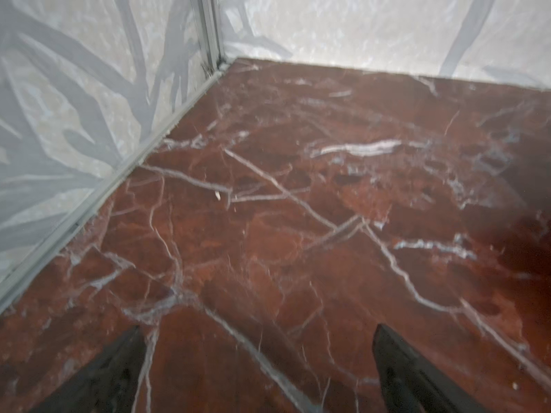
How far does pixel (201,347) lie from the point of view of this shot? [meters]
0.14 m

Report the depth value at pixel (409,204). [meters]
0.21 m

In this photo, does pixel (514,226) lie less than 0.083 m from the point the shot was taken from?
No

Which is closer to the camera if you compare pixel (289,365) and pixel (320,186)?
Pixel (289,365)

I need to know: is pixel (203,325) nearer the camera than pixel (391,79) is?
Yes

